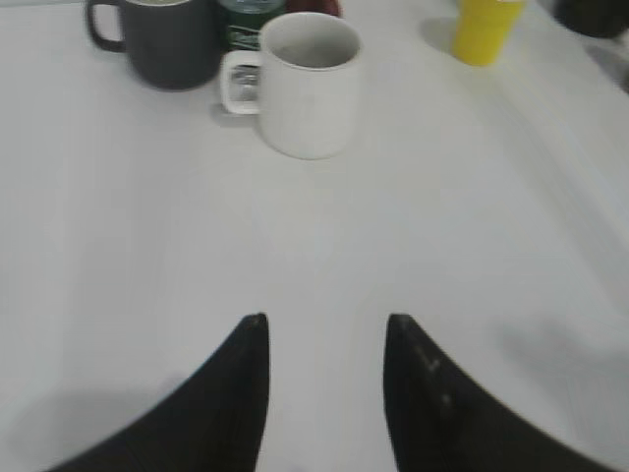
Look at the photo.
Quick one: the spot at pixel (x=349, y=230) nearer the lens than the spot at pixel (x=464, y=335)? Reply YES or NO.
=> NO
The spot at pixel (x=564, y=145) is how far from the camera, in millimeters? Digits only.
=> 445
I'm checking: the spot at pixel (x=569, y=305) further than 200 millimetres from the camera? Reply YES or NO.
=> YES
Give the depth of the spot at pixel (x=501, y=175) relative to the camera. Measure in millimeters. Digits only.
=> 414
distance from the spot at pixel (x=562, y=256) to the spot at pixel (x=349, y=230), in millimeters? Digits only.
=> 159
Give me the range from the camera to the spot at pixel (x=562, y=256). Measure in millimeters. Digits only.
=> 363
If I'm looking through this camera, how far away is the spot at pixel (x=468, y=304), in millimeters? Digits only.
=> 331
